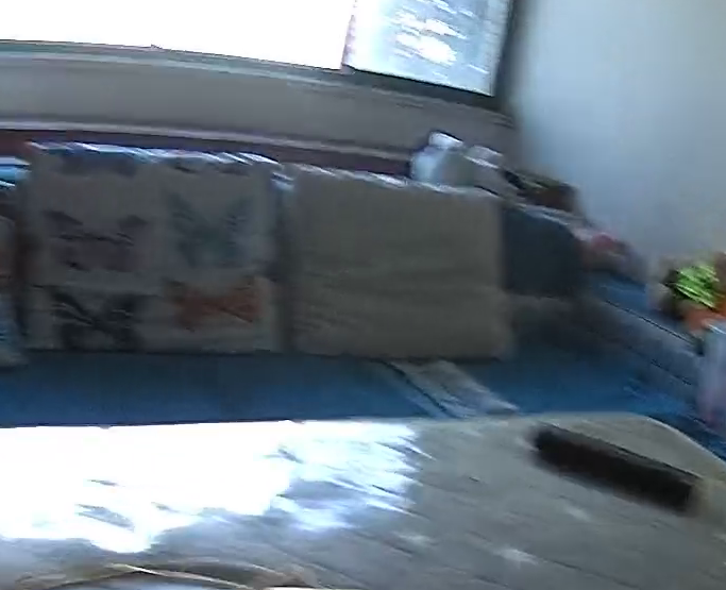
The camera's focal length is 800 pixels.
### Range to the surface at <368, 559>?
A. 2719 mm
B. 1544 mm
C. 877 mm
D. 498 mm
D.

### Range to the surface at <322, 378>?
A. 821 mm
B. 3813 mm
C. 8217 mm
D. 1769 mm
D.

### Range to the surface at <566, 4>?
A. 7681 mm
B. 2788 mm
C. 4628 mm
B.

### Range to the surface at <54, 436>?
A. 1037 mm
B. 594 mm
B.

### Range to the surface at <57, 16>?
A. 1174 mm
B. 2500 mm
B.

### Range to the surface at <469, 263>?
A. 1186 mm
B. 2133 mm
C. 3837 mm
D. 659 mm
B.

